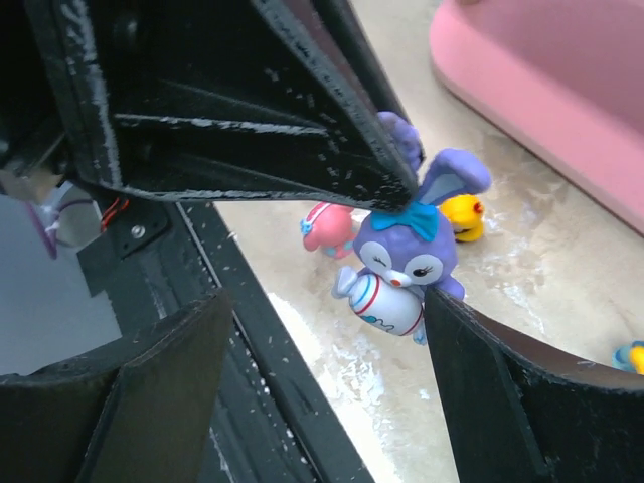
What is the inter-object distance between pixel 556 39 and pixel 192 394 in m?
0.437

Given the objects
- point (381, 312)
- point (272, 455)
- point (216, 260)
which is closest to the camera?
point (381, 312)

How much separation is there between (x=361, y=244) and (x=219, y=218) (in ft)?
1.103

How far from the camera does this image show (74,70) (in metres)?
0.070

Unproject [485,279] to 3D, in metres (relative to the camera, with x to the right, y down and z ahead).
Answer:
(0.134, 0.027, 0.342)

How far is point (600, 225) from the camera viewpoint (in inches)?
13.09

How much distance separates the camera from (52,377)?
2.47 inches

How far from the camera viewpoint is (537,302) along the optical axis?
325 millimetres

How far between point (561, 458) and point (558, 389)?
1.3cm

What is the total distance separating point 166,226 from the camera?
437mm

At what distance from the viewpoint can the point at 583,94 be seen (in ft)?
1.137

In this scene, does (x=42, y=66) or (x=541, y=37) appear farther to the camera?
(x=541, y=37)

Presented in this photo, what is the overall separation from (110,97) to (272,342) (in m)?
0.320

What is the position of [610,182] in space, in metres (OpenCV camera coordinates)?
(0.226, -0.053, 0.316)

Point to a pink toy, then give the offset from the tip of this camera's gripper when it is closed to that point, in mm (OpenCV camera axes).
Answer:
(332, 229), offset (3, -33, 190)

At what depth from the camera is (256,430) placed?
342 millimetres

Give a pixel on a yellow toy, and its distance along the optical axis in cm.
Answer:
[463, 216], 31.0 cm

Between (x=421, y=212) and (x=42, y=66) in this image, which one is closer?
(x=42, y=66)

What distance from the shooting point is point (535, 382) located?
0.068 m

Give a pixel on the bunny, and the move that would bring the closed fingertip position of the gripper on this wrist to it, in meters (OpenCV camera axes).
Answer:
(408, 257), offset (0.026, -0.015, -0.025)
